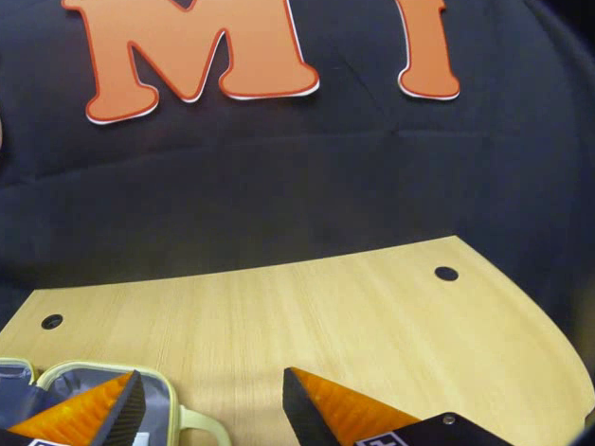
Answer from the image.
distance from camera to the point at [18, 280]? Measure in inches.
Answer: 18 in.
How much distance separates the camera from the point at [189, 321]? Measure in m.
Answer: 0.48 m.
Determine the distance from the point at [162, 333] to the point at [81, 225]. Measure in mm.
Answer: 270 mm.
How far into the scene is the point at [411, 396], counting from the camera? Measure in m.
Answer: 0.34 m.
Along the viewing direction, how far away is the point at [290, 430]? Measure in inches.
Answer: 12 in.
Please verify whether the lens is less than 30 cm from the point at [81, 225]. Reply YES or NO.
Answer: NO.
